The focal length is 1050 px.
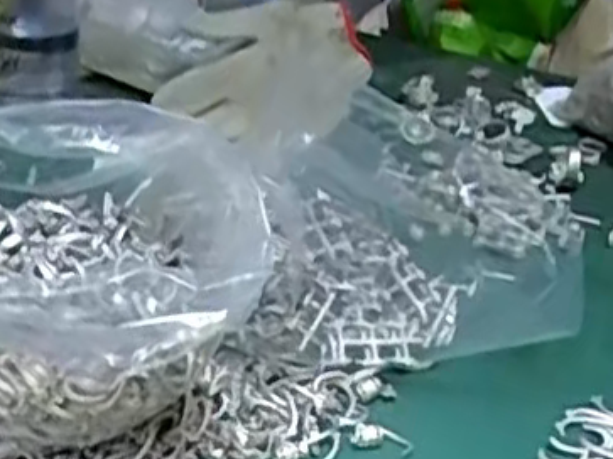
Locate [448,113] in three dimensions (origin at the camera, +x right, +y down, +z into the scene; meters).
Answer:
(0.110, -0.089, 0.806)

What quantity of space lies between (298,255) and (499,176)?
190 millimetres

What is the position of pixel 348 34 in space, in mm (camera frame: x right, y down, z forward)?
(33, -153, 820)

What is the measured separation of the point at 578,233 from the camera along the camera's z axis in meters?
0.671

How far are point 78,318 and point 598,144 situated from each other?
0.484 m

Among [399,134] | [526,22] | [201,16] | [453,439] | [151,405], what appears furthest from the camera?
[526,22]

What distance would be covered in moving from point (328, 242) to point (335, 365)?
2.64 inches

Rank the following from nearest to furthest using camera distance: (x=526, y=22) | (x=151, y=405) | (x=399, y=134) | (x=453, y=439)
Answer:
1. (x=151, y=405)
2. (x=453, y=439)
3. (x=399, y=134)
4. (x=526, y=22)

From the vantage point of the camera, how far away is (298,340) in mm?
544

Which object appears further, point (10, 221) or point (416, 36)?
point (416, 36)

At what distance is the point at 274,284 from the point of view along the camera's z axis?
551 millimetres

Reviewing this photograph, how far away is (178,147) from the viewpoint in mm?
447

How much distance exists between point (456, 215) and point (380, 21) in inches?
47.87

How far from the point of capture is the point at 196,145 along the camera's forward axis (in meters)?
0.442

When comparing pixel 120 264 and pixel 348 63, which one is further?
pixel 348 63

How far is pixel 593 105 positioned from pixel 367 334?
1.135 ft

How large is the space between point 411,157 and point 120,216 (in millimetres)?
314

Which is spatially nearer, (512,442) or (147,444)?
(147,444)

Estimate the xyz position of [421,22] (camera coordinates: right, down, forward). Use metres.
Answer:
(0.198, -0.357, 1.797)

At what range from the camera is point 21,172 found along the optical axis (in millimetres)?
475

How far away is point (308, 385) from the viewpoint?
52.4cm

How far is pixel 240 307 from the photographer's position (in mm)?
425

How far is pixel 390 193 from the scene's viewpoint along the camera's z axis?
69.6 centimetres
